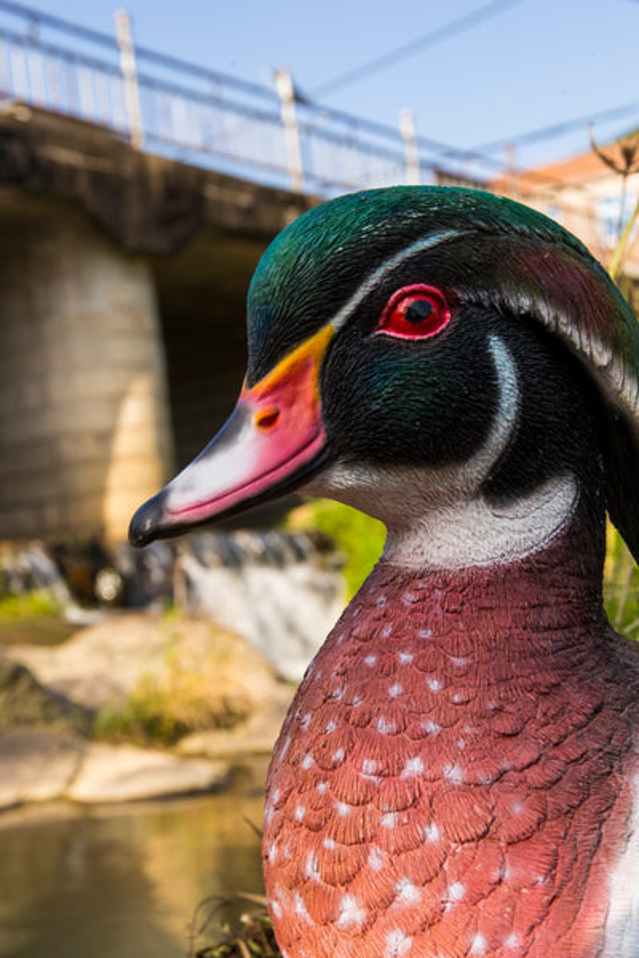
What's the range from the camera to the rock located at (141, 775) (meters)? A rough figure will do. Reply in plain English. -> The distance from the camera to the rock located at (141, 775) is 4.75 meters.
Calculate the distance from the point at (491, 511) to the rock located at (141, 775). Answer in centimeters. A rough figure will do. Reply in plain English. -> The real-world distance between the point at (491, 511) and the rock located at (141, 775) is approximately 308 centimeters.
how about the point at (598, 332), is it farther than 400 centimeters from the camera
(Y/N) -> N
